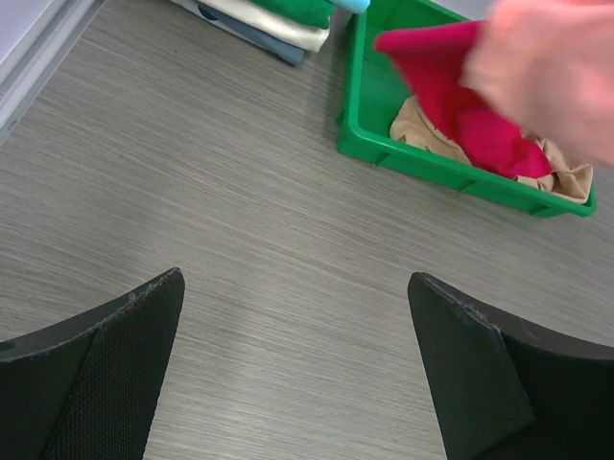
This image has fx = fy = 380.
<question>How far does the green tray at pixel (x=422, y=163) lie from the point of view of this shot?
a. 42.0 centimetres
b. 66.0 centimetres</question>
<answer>a. 42.0 centimetres</answer>
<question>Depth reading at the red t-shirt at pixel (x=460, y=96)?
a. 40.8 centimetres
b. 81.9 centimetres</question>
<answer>a. 40.8 centimetres</answer>
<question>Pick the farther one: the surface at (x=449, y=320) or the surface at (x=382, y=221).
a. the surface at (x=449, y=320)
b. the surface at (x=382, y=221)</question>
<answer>b. the surface at (x=382, y=221)</answer>
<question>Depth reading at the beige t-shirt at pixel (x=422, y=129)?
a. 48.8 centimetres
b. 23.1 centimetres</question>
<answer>a. 48.8 centimetres</answer>
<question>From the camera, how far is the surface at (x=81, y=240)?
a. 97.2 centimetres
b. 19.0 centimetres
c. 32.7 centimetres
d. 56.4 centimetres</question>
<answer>c. 32.7 centimetres</answer>
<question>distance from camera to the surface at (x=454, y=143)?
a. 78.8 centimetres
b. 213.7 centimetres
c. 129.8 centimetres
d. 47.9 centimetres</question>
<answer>d. 47.9 centimetres</answer>
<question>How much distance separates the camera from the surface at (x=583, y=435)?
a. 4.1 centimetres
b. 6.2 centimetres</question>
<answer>b. 6.2 centimetres</answer>
